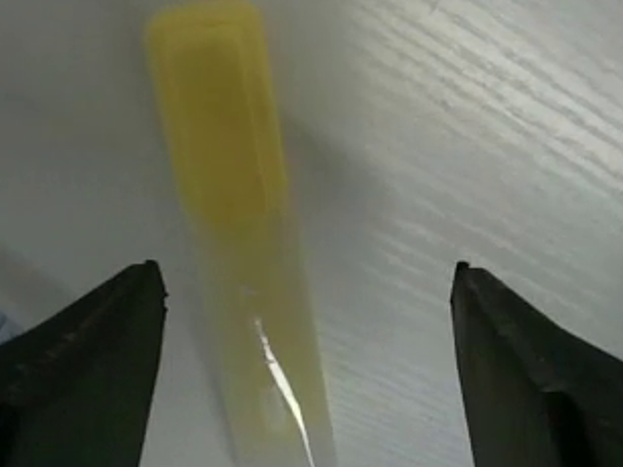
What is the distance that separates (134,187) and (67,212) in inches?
0.62

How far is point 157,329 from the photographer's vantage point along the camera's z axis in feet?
0.485

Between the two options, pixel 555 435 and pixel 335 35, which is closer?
pixel 555 435

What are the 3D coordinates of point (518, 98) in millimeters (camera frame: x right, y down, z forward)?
(47, -31, 176)

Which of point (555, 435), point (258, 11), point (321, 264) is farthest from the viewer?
point (321, 264)

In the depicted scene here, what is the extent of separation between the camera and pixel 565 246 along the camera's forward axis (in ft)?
0.624

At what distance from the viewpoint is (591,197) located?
18.6 centimetres

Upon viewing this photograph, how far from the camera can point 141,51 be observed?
0.166m

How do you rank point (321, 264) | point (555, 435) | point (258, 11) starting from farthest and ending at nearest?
point (321, 264), point (258, 11), point (555, 435)

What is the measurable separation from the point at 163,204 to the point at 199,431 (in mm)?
59

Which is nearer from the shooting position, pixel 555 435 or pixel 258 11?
pixel 555 435

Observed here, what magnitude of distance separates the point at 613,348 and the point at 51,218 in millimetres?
140

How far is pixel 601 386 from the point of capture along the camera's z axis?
8.8cm

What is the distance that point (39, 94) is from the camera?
0.551 feet

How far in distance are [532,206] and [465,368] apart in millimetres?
64

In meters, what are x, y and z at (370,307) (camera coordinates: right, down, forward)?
(0.014, 0.017, 0.191)

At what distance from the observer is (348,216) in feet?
0.600

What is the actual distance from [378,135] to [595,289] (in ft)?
0.224

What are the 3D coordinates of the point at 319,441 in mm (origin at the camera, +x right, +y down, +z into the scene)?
(2, 52, 203)

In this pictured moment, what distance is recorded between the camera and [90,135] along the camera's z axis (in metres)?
0.172

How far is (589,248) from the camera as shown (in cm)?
19.1

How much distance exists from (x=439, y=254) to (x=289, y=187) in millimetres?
39

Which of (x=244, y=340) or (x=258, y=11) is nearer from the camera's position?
(x=258, y=11)
